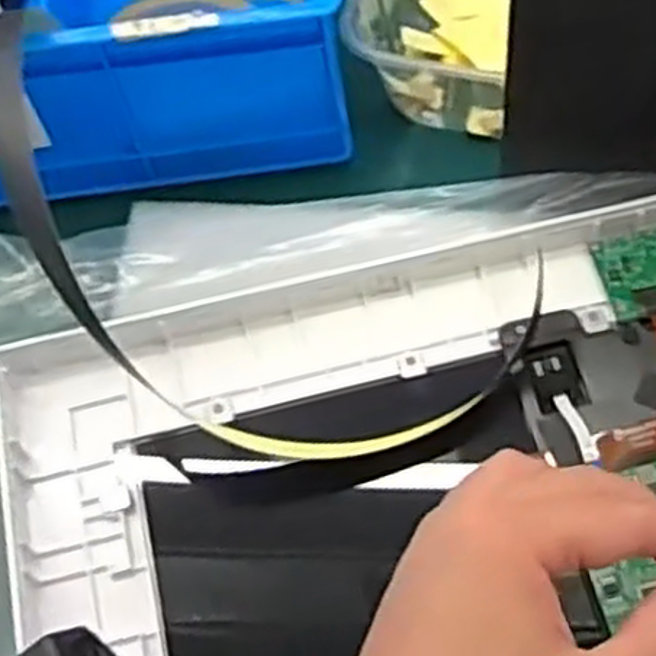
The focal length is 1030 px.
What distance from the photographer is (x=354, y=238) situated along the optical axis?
42.7cm

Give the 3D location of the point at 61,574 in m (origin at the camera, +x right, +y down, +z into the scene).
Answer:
(-0.092, 0.087, 0.375)

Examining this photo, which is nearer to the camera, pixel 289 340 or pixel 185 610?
pixel 185 610

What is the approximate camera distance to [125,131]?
0.46 metres

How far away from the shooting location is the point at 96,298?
17.19 inches

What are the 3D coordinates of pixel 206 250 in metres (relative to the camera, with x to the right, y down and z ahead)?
(-0.047, -0.030, 0.436)

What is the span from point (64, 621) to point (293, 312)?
5.65 inches

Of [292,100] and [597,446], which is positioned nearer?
[597,446]

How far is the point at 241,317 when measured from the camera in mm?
421

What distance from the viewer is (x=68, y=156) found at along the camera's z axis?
462 millimetres

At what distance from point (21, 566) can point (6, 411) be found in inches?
2.52

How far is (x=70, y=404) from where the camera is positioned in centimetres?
41.1

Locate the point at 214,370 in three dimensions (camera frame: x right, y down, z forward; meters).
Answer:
(-0.043, 0.017, 0.413)

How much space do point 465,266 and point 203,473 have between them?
0.13 m

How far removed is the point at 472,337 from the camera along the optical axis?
0.41 meters

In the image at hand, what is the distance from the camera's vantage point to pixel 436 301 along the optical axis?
418 millimetres

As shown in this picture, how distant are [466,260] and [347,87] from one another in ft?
0.37

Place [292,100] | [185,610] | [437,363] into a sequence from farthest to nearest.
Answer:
[292,100]
[437,363]
[185,610]

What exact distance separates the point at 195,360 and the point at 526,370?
12.8 centimetres

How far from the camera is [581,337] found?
39.9cm

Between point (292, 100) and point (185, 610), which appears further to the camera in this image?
point (292, 100)

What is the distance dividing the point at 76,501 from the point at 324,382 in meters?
0.10

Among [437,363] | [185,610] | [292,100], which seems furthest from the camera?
[292,100]
